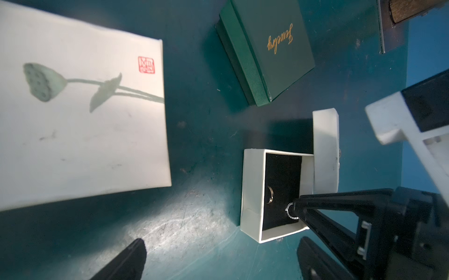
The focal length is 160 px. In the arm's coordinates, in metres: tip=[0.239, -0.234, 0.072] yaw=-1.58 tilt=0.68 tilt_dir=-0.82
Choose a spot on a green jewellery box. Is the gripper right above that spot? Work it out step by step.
Green jewellery box: at (261, 29)
Going straight down, the gripper lands at: (189, 204)
Gap right in the image: about 0.053 m
Gap up in the image: about 0.146 m
Image right, in the arm's axes = (cos(yaw), sin(yaw)) = (cos(-1.58), sin(-1.58)) = (-0.009, -1.000)
Image up, in the arm's axes = (-sin(yaw), cos(yaw)) = (1.000, -0.009)
Move = gap right * image right + gap up * image up = 0.053 * (-0.009, -1.000) + 0.146 * (1.000, -0.009) = (0.146, -0.054) m
Target = tip + move = (0.239, -0.234) + (0.146, -0.054) = (0.385, -0.288) m
Distance to move = sqrt(0.146^2 + (-0.054)^2) = 0.156 m
Lined up (within 0.02 m)? 0.156 >= 0.02, so no
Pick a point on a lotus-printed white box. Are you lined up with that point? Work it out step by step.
Lotus-printed white box: at (83, 129)
Going straight down, the gripper lands at: (189, 204)
Gap right in the image: about -0.068 m
Gap up in the image: about 0.060 m
Image right, in the arm's axes = (cos(yaw), sin(yaw)) = (cos(-1.58), sin(-1.58)) = (-0.009, -1.000)
Image up, in the arm's axes = (-sin(yaw), cos(yaw)) = (1.000, -0.009)
Move = gap right * image right + gap up * image up = -0.068 * (-0.009, -1.000) + 0.060 * (1.000, -0.009) = (0.061, 0.067) m
Target = tip + move = (0.239, -0.234) + (0.061, 0.067) = (0.300, -0.167) m
Distance to move = sqrt(0.061^2 + 0.067^2) = 0.091 m
Lined up (within 0.02 m)? 0.091 >= 0.02, so no
